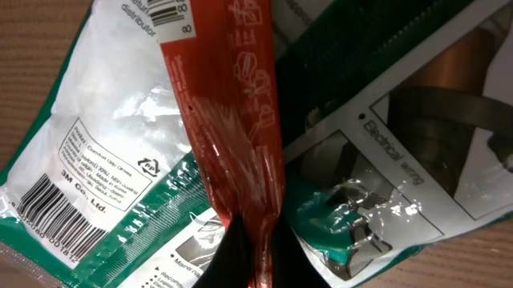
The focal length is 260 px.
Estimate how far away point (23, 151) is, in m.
0.113
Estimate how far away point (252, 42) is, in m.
0.069
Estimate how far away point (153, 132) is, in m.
0.090
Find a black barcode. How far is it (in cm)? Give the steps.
Position in the image: (59, 223)
Opposite edges: (29, 191), (90, 250)
Apparent span = √((90 − 29)² + (250 − 191)²) = 85 px
Physical span ≈ 3.8 cm
Distance from the camera = focal length × physical span / apparent span = 260 × 3.8 / 85 = 11.6 cm
